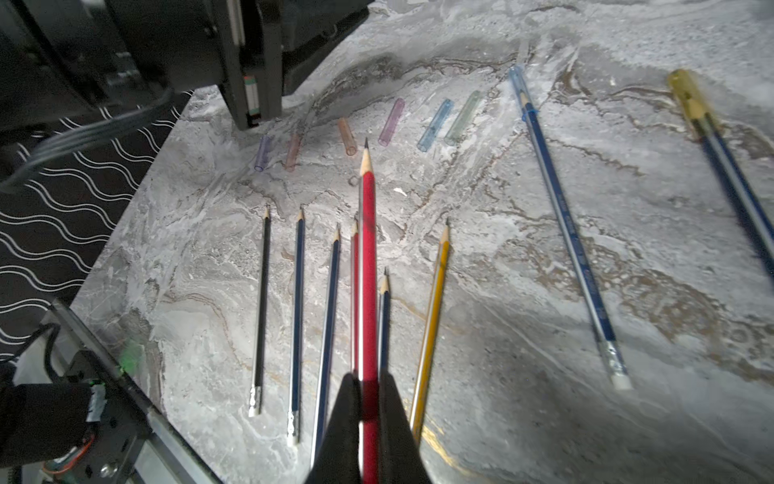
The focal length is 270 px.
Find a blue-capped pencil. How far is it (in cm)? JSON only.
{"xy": [564, 218], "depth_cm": 16.3}
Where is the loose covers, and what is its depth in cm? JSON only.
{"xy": [391, 121], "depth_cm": 26.2}
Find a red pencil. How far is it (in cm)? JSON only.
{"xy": [368, 251], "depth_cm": 11.0}
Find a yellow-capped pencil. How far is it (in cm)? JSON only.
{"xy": [686, 94], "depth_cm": 16.0}
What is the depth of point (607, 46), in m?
0.197
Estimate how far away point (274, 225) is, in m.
0.292
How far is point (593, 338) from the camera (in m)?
0.143
